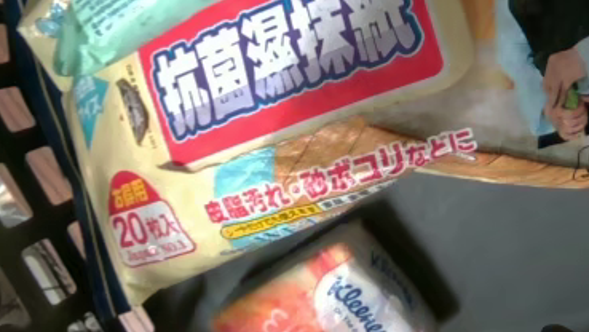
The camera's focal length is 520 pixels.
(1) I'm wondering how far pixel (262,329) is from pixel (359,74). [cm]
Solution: 10.8cm
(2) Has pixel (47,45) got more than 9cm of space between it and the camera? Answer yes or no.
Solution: Yes
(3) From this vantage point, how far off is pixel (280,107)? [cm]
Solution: 14.1cm
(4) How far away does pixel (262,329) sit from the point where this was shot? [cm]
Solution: 19.3cm
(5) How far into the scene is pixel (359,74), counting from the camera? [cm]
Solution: 13.3cm
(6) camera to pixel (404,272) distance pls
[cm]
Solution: 19.9cm
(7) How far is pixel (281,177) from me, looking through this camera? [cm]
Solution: 14.3cm
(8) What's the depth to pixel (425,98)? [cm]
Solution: 12.5cm
